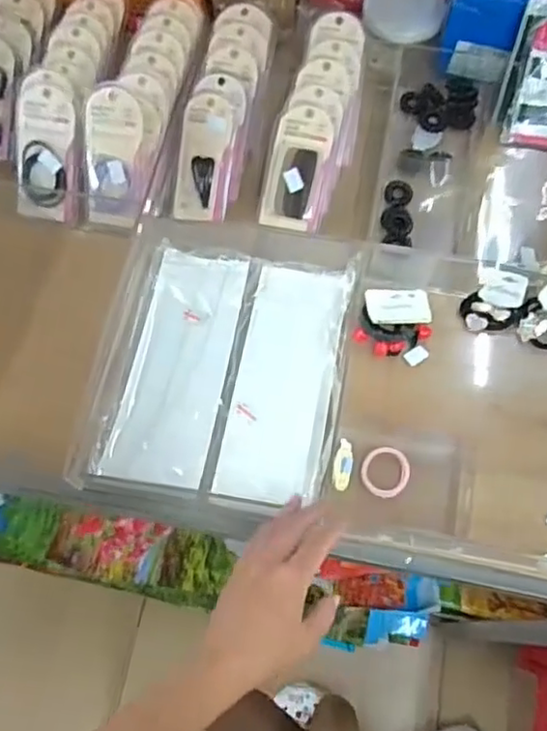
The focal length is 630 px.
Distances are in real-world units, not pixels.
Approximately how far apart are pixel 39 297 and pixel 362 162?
16.13 inches

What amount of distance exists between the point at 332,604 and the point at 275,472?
16.9cm

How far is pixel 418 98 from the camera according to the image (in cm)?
78.5

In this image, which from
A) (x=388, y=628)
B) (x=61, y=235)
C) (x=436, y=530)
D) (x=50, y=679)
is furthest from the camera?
(x=50, y=679)

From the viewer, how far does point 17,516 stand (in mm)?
1125

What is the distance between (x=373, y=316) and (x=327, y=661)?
862 mm

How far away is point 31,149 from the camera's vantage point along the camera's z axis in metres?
0.710

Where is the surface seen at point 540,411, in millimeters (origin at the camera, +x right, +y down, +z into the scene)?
(275, 47, 643)

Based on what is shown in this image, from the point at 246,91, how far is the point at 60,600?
0.947m

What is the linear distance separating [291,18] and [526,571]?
702 mm

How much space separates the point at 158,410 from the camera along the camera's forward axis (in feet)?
2.108

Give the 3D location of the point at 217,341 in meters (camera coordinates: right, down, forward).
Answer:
(-0.059, -0.025, 0.676)

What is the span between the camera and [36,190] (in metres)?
0.716

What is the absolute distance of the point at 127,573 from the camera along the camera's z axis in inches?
42.52

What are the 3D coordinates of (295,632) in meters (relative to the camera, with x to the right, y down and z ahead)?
(0.015, 0.184, 0.432)

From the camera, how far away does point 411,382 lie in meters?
0.663

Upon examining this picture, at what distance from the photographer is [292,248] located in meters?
0.705

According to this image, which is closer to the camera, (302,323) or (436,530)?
(436,530)

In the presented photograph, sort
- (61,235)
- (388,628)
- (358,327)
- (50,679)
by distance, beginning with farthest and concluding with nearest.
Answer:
1. (50,679)
2. (388,628)
3. (61,235)
4. (358,327)

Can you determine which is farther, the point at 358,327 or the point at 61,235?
the point at 61,235

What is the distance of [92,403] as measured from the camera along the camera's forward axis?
603 mm

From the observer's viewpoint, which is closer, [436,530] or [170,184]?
[436,530]

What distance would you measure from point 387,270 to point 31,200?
0.409m
